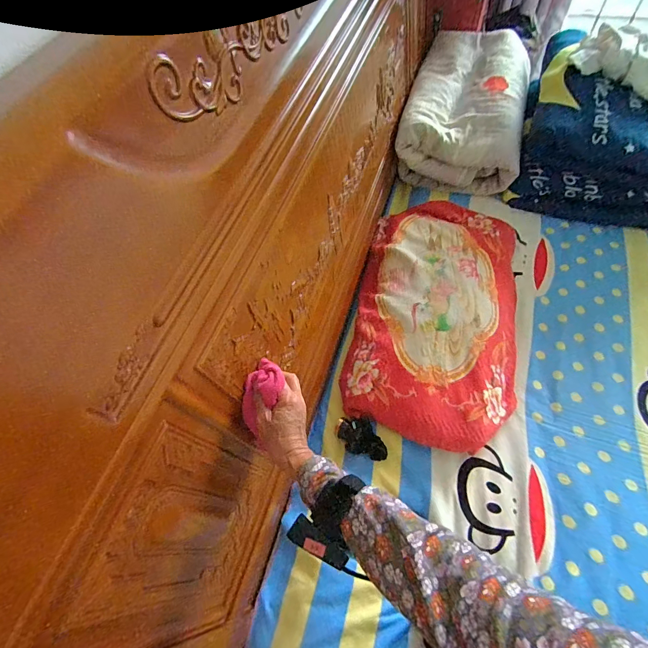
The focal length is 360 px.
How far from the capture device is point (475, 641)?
0.831ft

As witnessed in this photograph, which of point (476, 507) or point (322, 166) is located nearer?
point (322, 166)

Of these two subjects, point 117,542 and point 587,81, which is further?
point 587,81

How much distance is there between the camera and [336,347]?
87.1 cm

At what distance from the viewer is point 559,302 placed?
0.91 meters

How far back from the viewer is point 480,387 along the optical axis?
29.83 inches

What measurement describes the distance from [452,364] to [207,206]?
60.2cm

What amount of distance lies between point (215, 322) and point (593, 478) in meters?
0.78

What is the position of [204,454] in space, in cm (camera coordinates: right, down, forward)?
(-14.4, 15.7, 43.1)

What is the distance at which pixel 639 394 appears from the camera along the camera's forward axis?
784 mm

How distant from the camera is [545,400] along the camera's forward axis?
810 mm

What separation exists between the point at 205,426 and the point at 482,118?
1054mm

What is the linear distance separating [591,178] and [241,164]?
98.2cm

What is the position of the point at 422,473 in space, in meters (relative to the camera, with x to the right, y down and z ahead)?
(0.201, 0.306, 0.733)

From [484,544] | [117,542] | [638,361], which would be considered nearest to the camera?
[117,542]

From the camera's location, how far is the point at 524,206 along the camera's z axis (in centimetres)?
103.0

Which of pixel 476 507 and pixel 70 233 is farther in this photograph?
pixel 476 507

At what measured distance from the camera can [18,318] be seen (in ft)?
0.75

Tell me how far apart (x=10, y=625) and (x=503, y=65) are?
1490 mm

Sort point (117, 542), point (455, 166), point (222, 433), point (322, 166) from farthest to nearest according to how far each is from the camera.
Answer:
point (455, 166)
point (322, 166)
point (222, 433)
point (117, 542)

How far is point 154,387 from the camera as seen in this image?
0.33 metres

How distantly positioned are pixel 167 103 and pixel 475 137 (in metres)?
0.92

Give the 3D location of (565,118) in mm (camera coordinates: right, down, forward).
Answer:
(632, -537, 941)
